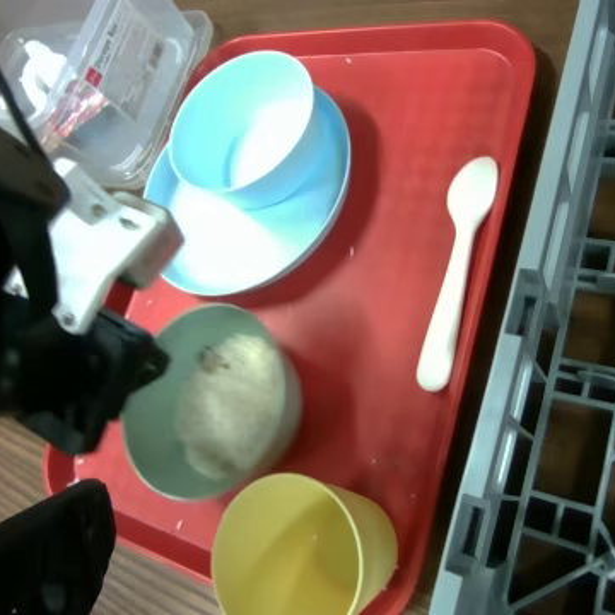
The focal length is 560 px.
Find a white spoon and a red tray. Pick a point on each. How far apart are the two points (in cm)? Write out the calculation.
White spoon: pixel (474, 187), depth ≈ 35.5 cm
Red tray: pixel (427, 84), depth ≈ 40.3 cm
Difference across the image ≈ 8.9 cm
Depth difference = 40.3 - 35.5 = 4.8 cm
Total distance = sqrt(difference across the image^2 + depth difference^2) = sqrt(8.9^2 + 4.8^2) = 10.1 cm
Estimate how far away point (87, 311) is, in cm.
25.7
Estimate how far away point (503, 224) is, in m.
0.337
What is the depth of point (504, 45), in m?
0.382
